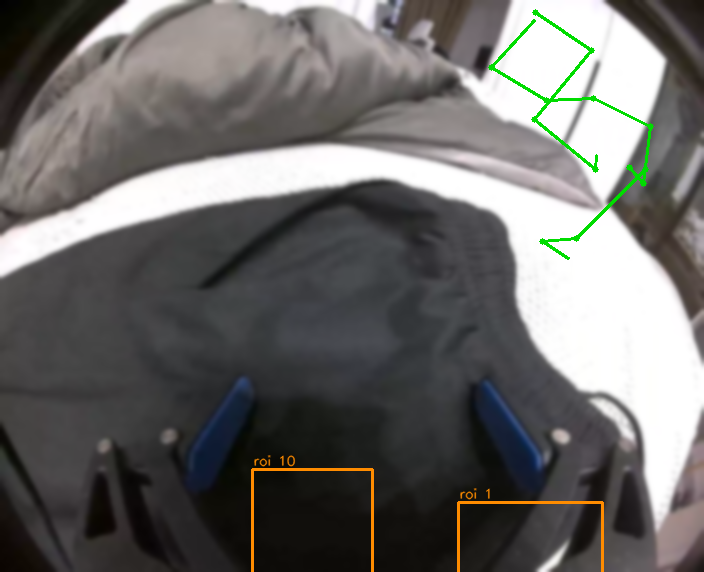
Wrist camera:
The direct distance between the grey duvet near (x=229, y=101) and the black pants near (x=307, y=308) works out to 325 mm.
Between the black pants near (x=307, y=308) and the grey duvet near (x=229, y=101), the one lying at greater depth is the grey duvet.
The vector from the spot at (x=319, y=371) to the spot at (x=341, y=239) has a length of 82 mm.
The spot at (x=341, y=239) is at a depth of 163 mm.
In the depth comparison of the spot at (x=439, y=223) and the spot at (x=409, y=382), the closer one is the spot at (x=409, y=382).
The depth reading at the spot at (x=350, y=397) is 117 mm.
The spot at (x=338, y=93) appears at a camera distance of 308 mm.
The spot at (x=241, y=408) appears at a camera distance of 98 mm.
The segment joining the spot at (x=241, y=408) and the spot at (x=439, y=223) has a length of 145 mm.
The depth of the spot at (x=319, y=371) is 123 mm.
